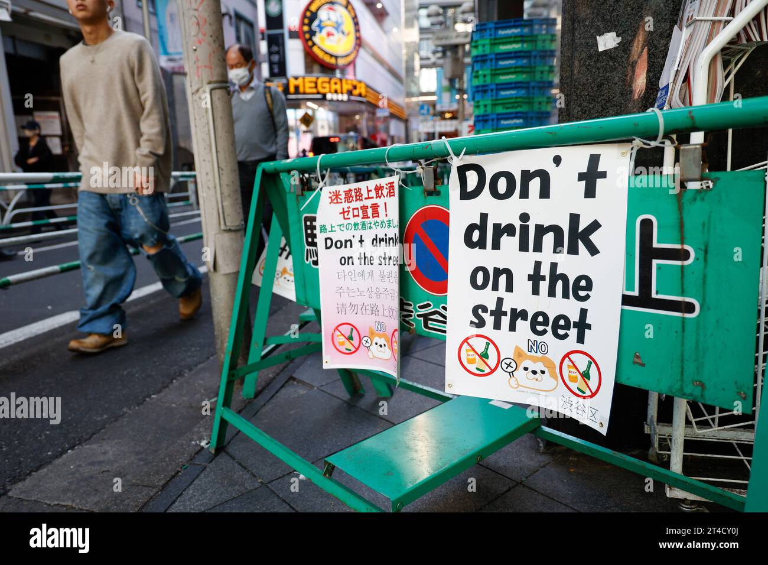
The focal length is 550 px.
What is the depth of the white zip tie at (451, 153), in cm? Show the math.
Opposite edges: (439, 140), (464, 156)
Real span: about 9.6 cm
Apparent span = sqrt((464 - 439)^2 + (156 - 140)^2) = 30 px
Distance = focal length * real span / apparent span = 550 * 9.6 / 30 = 176.0 cm
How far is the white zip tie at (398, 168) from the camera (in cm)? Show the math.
Opposite edges: (394, 143), (405, 187)
Real span: about 16.6 cm
Apparent span = sqrt((405 - 394)^2 + (187 - 143)^2) = 45 px
Distance = focal length * real span / apparent span = 550 * 16.6 / 45 = 202.9 cm
